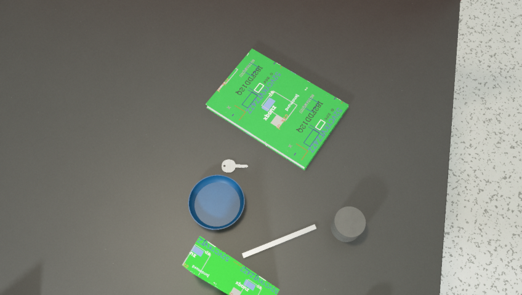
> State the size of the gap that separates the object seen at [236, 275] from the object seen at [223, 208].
roughly 2.8cm
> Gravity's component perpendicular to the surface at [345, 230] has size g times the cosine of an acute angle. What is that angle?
roughly 1 deg
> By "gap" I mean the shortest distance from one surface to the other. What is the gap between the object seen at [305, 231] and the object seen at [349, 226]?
roughly 2.5cm
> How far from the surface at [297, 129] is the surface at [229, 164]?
roughly 14.1cm
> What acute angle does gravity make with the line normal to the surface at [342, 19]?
roughly 0 deg
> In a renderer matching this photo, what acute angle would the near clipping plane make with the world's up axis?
roughly 68 deg
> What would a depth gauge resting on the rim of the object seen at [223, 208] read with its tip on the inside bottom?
roughly 1.6cm
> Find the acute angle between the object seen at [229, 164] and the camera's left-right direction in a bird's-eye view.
roughly 1 deg
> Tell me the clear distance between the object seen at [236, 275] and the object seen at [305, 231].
roughly 1.4cm
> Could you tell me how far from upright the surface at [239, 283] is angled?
roughly 53 deg
